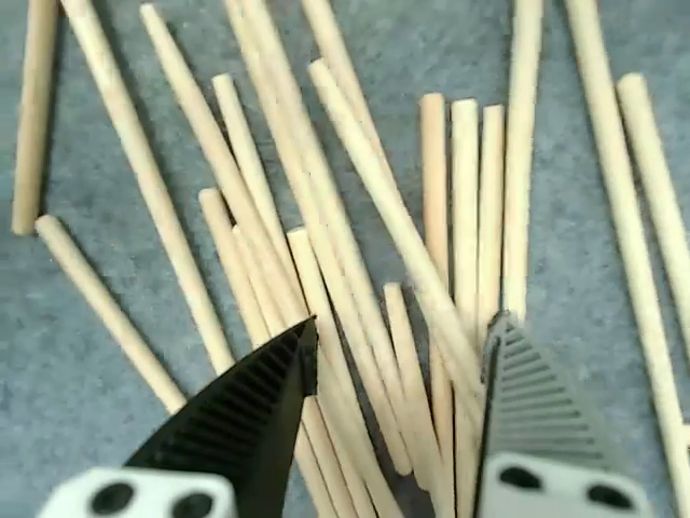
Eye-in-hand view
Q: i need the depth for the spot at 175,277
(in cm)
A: 13.5 cm
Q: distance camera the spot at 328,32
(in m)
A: 0.114 m
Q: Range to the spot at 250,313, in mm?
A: 138 mm
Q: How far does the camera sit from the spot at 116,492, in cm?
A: 7.5 cm
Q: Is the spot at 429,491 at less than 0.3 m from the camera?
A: yes
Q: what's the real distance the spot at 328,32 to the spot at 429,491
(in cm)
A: 13.5 cm
